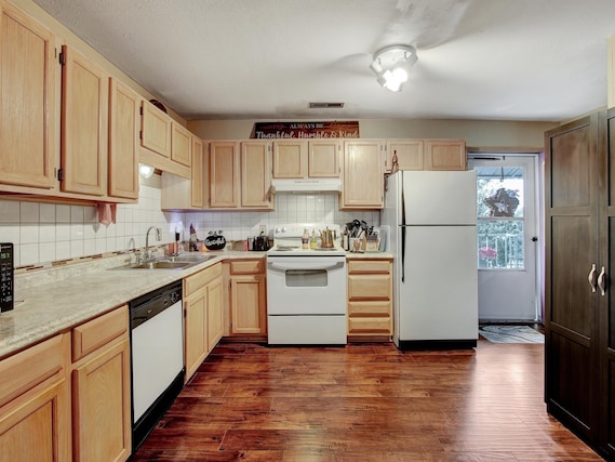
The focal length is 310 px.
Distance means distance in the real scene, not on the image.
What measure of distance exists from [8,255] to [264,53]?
1.95m

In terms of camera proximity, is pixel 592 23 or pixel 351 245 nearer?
pixel 592 23

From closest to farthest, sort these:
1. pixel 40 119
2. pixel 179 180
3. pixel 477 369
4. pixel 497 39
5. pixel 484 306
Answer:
pixel 40 119 → pixel 497 39 → pixel 477 369 → pixel 179 180 → pixel 484 306

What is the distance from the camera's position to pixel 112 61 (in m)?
2.37

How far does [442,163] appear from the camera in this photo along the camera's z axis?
11.3ft

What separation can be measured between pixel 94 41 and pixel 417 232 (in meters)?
2.98

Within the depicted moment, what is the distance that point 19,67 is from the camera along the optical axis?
1293 mm

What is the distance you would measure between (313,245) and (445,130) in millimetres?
2100

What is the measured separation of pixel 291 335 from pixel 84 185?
7.18 feet

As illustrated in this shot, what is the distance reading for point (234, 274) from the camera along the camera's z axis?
3.19 meters

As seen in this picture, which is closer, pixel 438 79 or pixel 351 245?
pixel 438 79

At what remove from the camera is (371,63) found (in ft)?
7.77

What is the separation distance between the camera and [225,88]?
9.31ft

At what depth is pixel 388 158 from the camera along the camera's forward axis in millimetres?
3439

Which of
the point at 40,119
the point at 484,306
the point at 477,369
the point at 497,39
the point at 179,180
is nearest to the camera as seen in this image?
the point at 40,119

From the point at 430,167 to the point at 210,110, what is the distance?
8.32 feet

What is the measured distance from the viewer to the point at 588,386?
66.1 inches

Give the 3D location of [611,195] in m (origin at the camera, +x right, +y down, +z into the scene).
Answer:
(1.54, -0.18, 1.54)

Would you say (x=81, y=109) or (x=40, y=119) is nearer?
(x=40, y=119)

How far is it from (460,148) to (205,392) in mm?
3464

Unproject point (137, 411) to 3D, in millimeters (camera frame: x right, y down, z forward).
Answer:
(-917, 976, 1668)

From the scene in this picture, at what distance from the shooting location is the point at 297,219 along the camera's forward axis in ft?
12.3

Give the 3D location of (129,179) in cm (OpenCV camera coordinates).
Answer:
(-119, -35, 207)
